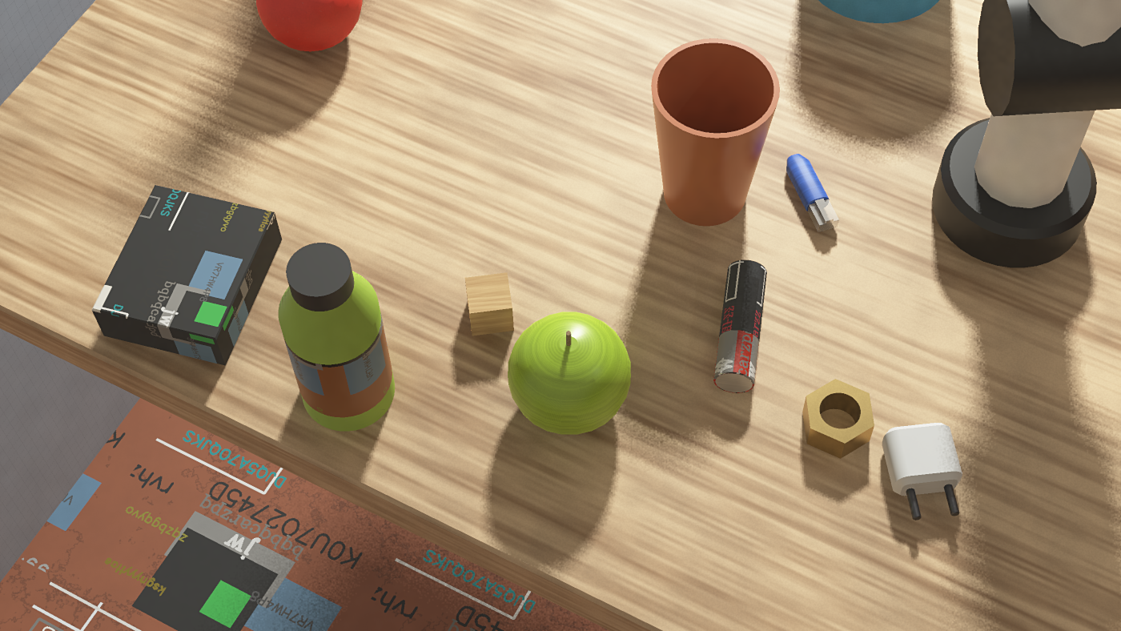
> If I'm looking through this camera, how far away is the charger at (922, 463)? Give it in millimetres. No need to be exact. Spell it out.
Eight hundred fifteen millimetres.
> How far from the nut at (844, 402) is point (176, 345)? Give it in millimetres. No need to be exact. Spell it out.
Three hundred forty-seven millimetres.
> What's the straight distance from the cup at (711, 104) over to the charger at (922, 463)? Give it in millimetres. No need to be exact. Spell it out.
Two hundred twenty-seven millimetres.
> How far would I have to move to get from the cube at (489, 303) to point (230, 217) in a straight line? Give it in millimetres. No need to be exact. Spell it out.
One hundred fifty millimetres.
